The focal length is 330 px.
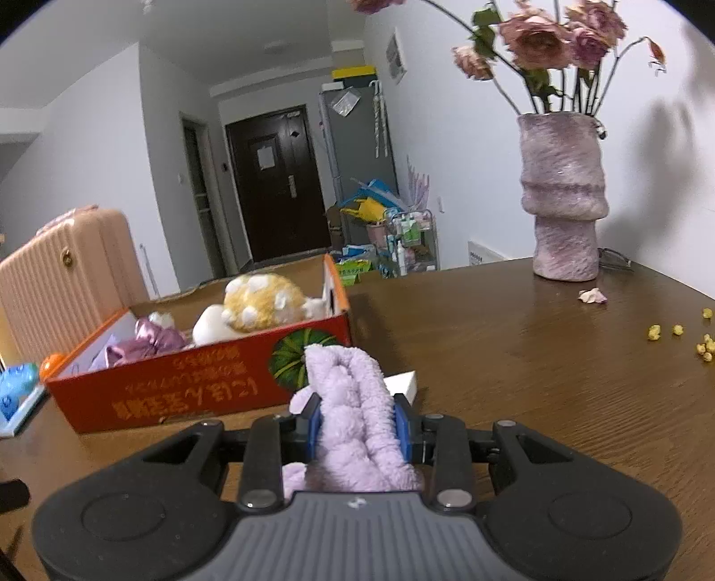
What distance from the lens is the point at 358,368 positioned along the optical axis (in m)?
0.144

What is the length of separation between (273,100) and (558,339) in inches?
185.33

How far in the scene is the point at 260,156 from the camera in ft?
13.116

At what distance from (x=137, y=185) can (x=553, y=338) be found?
289.2 centimetres

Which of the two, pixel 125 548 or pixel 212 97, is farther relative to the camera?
pixel 212 97

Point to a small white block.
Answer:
(402,384)

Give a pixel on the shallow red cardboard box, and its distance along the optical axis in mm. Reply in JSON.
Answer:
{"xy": [179, 384], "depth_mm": 242}

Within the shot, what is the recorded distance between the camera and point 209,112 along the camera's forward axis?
3311 mm

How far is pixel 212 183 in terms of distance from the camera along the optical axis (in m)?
3.451

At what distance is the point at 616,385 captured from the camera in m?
0.202

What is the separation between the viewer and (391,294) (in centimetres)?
45.6

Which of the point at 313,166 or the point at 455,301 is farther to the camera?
the point at 313,166

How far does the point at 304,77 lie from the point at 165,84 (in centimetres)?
202.6

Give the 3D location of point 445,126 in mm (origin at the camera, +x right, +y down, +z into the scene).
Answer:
(395, -898, 1293)

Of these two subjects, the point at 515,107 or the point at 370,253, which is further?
the point at 370,253

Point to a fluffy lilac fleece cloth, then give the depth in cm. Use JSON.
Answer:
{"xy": [353, 402], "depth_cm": 12.1}

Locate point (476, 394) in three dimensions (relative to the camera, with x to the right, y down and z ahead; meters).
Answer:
(0.089, 0.054, 0.237)

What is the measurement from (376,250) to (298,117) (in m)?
2.688

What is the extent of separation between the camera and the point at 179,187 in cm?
260.2

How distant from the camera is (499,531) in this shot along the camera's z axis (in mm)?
45
